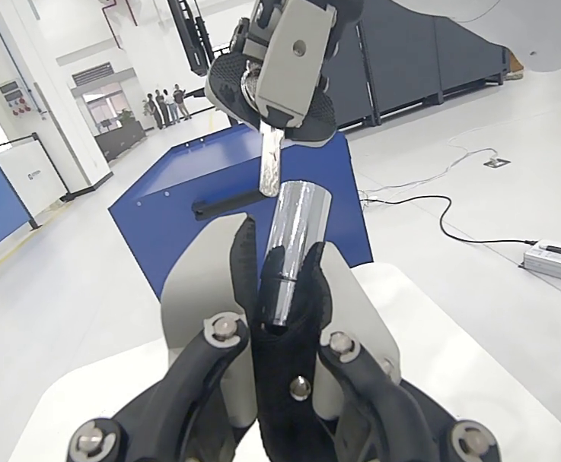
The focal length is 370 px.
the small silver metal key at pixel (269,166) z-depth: 14.7 centimetres
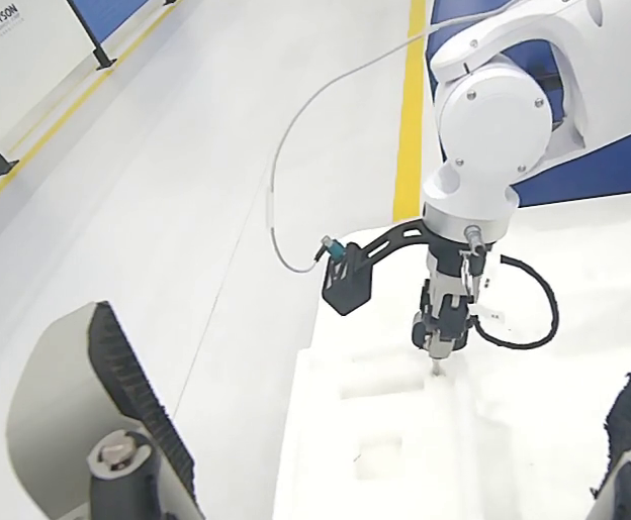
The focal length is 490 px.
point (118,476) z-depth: 8.1 centimetres
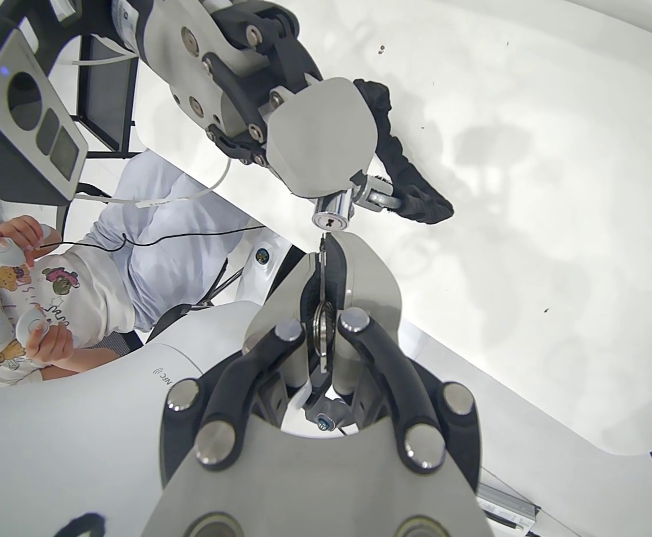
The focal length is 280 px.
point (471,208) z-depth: 32.1 centimetres
